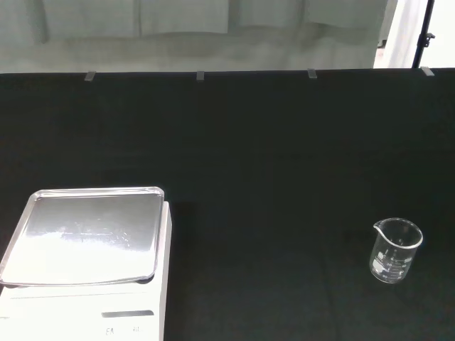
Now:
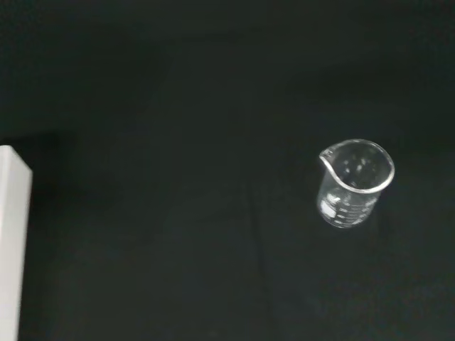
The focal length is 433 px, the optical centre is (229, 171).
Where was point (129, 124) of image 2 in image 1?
[234, 203]
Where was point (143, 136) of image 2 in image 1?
[244, 211]
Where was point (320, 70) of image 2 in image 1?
[367, 182]
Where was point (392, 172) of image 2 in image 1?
[421, 238]
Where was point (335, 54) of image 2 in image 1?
[378, 173]
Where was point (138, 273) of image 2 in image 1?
[244, 295]
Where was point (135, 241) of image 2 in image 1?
[241, 275]
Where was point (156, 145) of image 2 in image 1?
[253, 218]
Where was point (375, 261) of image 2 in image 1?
[412, 305]
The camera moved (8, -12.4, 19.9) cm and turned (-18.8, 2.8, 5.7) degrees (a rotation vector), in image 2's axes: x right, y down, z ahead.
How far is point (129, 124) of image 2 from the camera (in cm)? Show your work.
In image 1: (234, 203)
Lens distortion: small
Corrected for the turn = (234, 203) rotated by (18.8, -2.8, -5.7) degrees = (208, 59)
Parallax in x = 208 - 129 = 79 px
Pixels from centre = 208 - 229 = -21 px
Depth = (focal length * move right - pixels from centre * move ahead) / parallax = (433 * 8 - (-21) * 19.9) / 79 = (3464 - (-417.9)) / 79 = 3881.9 / 79 = 49.1 cm
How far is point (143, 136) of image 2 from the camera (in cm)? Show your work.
In image 1: (244, 211)
Lens distortion: small
Corrected for the turn = (244, 211) rotated by (18.8, -2.8, -5.7) degrees = (220, 66)
Parallax in x = 220 - 143 = 77 px
Pixels from centre = 220 - 229 = -9 px
Depth = (focal length * move right - pixels from centre * move ahead) / parallax = (433 * 8 - (-9) * 19.9) / 77 = (3464 - (-179.1)) / 77 = 3643.1 / 77 = 47.3 cm
